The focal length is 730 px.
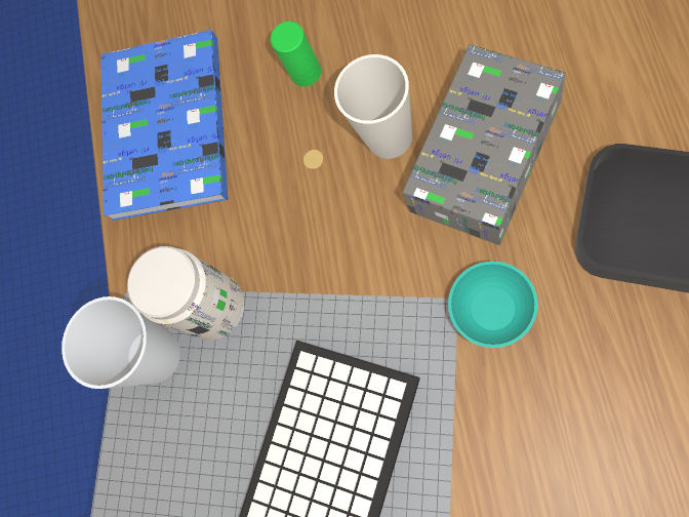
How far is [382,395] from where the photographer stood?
2.338 feet

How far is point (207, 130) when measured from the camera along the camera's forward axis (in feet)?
2.699

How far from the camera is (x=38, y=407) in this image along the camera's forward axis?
175.6cm

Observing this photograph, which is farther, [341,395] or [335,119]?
[335,119]

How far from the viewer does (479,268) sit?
711 millimetres

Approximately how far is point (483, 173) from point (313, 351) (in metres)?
0.242

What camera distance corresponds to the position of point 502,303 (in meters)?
0.720

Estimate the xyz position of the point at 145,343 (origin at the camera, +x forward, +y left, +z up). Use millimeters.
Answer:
(682, 185, -78)

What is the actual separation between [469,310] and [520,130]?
0.180 m

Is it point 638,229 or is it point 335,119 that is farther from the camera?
point 335,119

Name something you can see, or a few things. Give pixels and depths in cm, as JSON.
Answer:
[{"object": "cup", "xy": [117, 346], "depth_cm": 77.2}, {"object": "tray", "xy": [685, 222], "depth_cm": 70.4}, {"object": "box", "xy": [484, 143], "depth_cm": 70.3}, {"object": "jar", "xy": [185, 293], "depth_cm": 65.6}]

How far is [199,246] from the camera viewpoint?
31.90 inches

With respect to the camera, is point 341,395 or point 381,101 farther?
point 381,101

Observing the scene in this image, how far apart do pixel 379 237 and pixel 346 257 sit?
0.041 m

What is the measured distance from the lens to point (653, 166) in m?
0.723

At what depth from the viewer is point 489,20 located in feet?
2.637

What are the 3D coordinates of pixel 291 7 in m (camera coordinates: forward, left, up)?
(0.862, 0.062, 0.294)

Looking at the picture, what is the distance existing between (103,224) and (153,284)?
21.6cm
